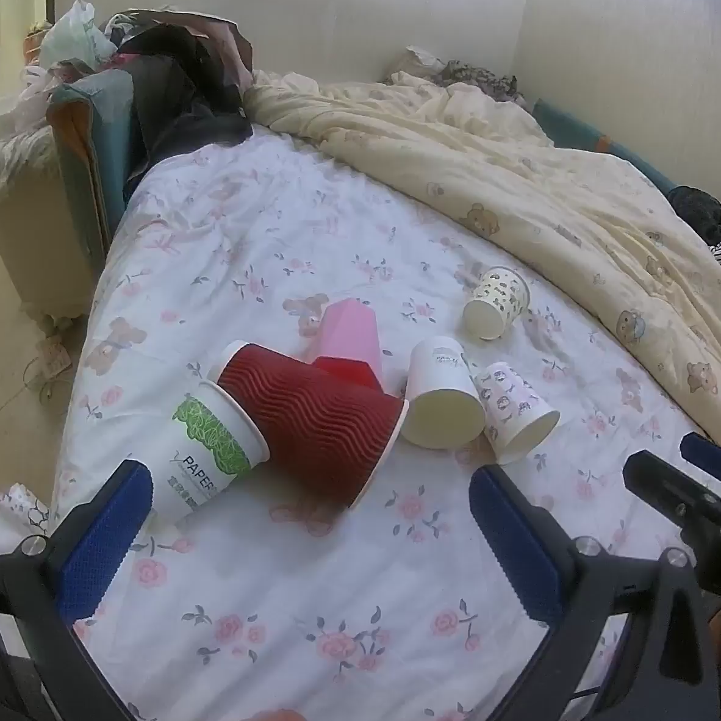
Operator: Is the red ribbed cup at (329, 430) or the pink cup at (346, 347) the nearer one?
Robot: the red ribbed cup
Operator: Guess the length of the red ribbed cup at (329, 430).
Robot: 10.0cm
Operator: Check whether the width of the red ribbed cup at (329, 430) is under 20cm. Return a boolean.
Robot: true
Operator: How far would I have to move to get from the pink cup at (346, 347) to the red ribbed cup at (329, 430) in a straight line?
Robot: 8.4cm
